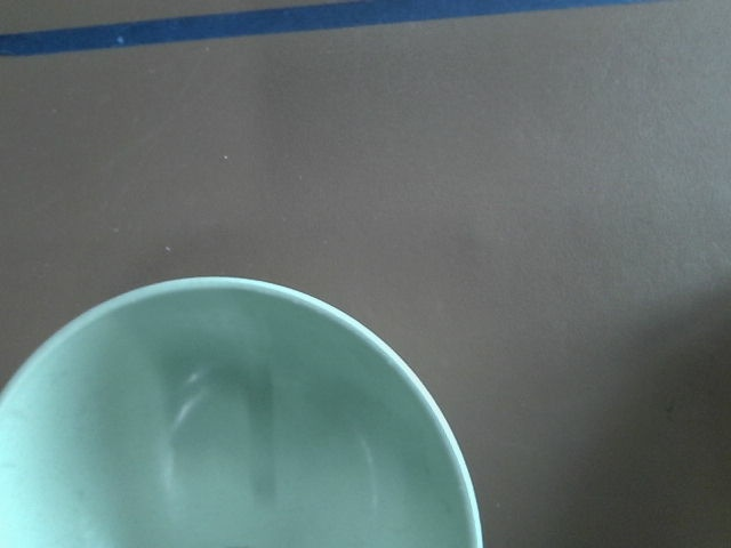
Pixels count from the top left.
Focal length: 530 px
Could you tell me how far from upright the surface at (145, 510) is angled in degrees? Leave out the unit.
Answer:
60
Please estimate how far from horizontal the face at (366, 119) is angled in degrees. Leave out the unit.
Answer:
0
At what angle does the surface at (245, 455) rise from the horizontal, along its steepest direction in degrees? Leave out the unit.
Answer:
4
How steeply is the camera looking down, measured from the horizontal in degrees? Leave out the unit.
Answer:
83
